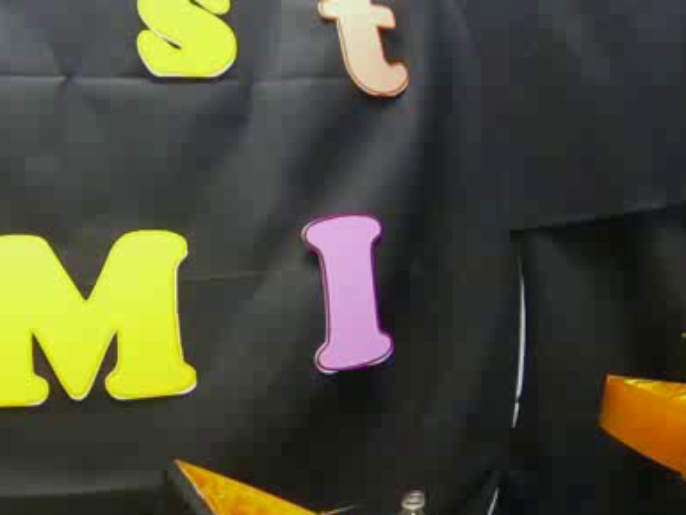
Q: Work out whether the point at (378, 257) or the point at (157, 426) is the more distant one.
A: the point at (378, 257)
Q: I want to know how far the point at (157, 426) is from the point at (125, 191). (in mm)
A: 393 millimeters
Q: What's the range from the camera to the point at (490, 27) in mm?
A: 1019 millimeters
Q: Which lies at a shorter distance from the camera: the point at (481, 98) or the point at (157, 136)?
A: the point at (157, 136)
Q: Assess if the point at (125, 191) is at a larger distance from the camera than the point at (512, 65). Answer yes or no.
A: no
